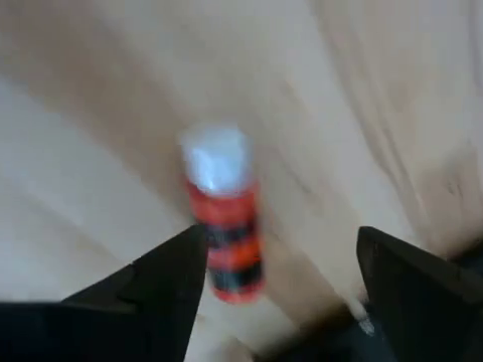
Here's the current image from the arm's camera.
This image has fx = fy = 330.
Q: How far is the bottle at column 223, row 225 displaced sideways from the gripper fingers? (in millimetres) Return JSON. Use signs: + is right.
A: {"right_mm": -26}
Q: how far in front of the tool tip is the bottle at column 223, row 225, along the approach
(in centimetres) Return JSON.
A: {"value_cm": 5}
